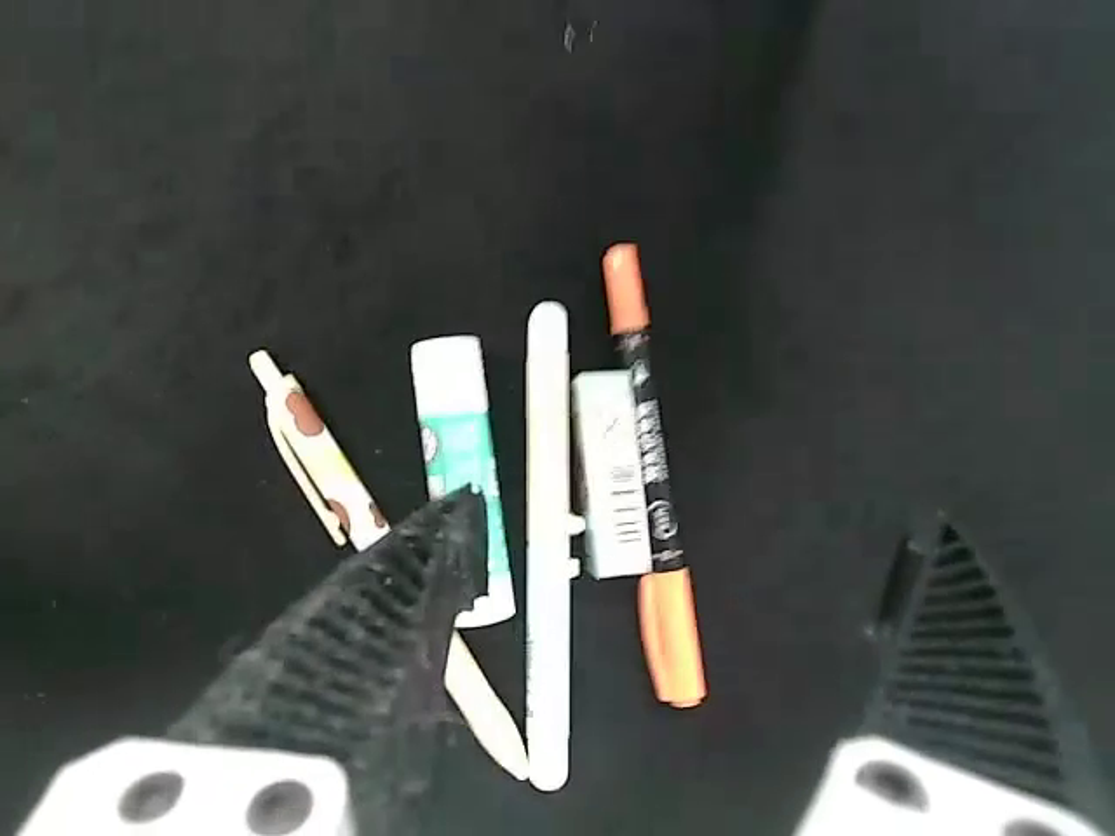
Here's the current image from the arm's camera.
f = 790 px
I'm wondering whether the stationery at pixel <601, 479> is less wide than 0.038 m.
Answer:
Yes
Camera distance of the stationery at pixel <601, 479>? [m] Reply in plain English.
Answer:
The stationery at pixel <601, 479> lies at roughly 0.235 m from the camera.
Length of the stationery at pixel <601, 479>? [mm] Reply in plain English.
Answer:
End to end, the stationery at pixel <601, 479> spans about 61 mm.
